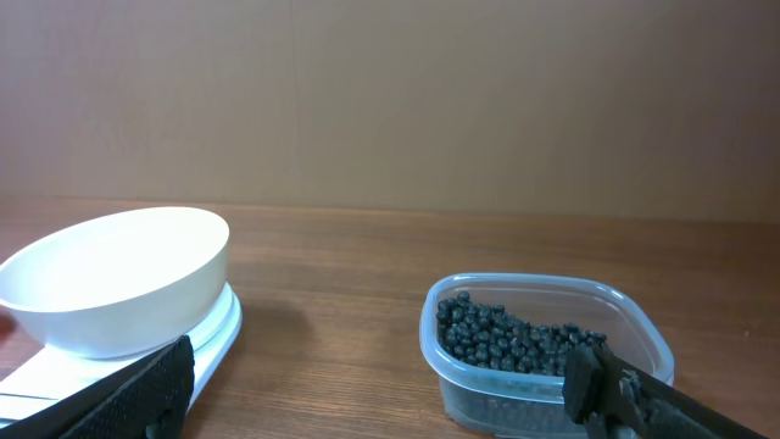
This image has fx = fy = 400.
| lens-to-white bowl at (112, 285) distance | 14.5 inches |
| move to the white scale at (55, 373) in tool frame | 10.2 inches to the left, then 6.6 inches down, then 6.1 inches forward |
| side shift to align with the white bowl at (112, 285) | 10.2 inches to the left |
